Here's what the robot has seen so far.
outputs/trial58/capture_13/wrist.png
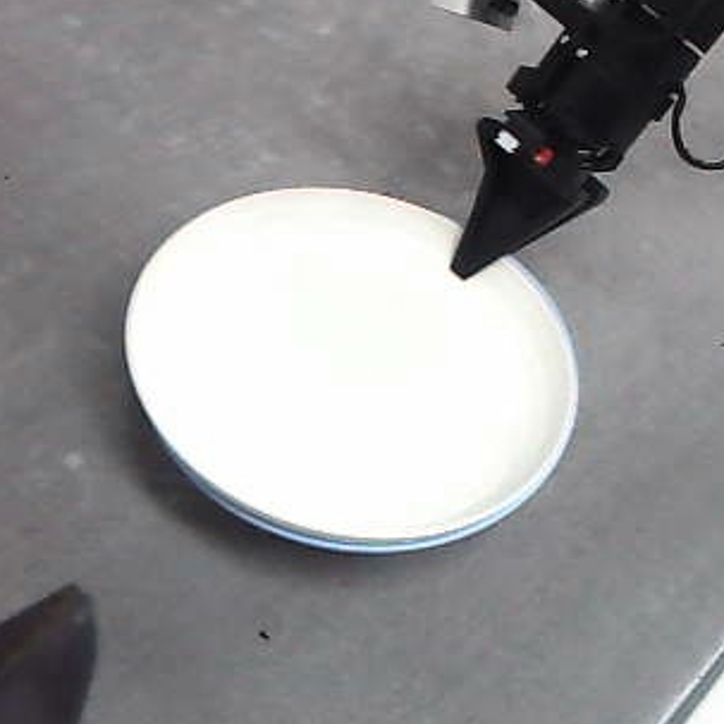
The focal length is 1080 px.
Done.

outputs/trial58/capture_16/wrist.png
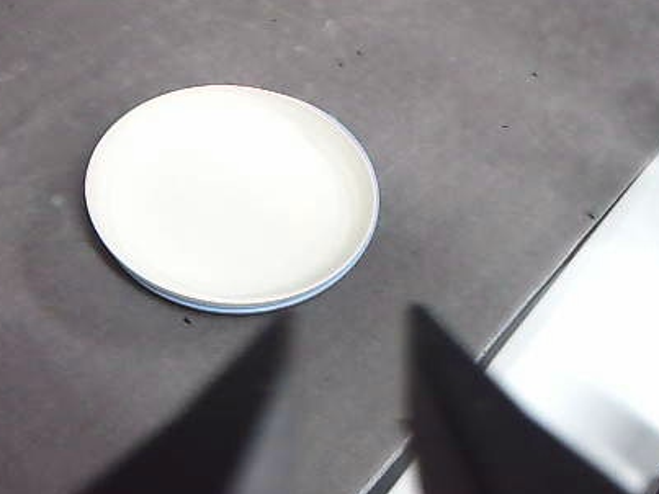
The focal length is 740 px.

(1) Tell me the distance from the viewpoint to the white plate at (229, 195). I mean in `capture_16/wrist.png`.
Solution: It's about 21.5 in away.
